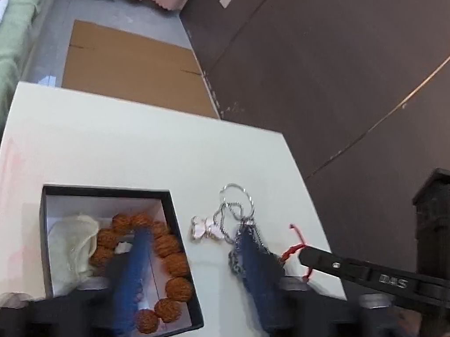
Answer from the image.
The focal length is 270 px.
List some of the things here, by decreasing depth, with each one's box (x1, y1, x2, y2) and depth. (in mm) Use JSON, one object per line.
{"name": "brown cardboard sheet", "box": [62, 21, 217, 118], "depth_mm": 1048}
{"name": "silver chain", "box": [212, 202, 245, 245], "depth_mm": 308}
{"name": "white bow charm", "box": [190, 216, 224, 241], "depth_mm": 282}

